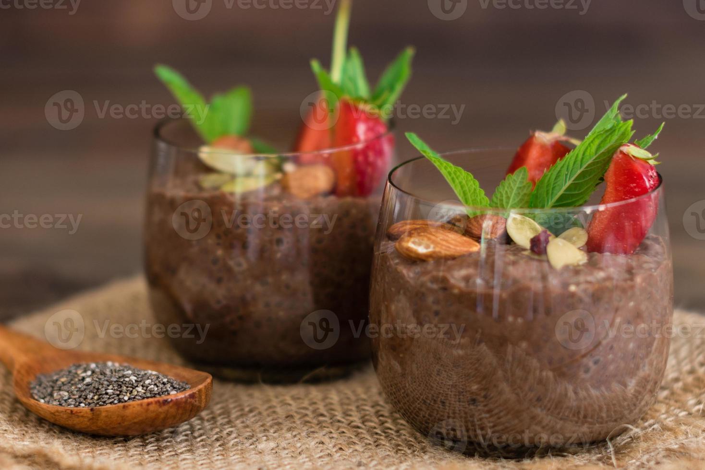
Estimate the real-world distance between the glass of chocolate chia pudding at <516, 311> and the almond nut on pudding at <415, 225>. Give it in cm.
Roughly 4.0 cm.
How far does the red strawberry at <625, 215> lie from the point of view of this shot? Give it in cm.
That's 37.1 cm.
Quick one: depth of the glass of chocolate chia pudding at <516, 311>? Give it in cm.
Around 36.4 cm.
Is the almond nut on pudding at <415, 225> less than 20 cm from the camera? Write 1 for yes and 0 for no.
0
